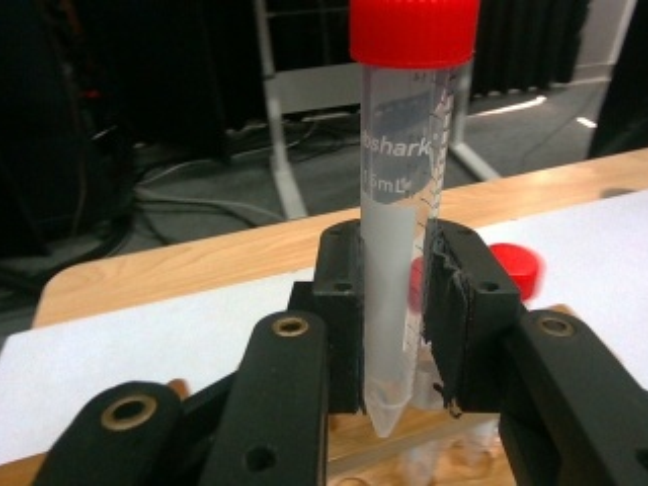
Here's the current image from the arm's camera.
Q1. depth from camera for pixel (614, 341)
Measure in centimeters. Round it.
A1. 27

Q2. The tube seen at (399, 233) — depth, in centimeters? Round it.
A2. 8

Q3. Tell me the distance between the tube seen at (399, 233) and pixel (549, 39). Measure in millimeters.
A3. 2570

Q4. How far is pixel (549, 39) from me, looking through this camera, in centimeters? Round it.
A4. 214

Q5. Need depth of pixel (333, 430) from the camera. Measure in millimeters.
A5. 148

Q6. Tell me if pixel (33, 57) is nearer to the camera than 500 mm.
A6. no

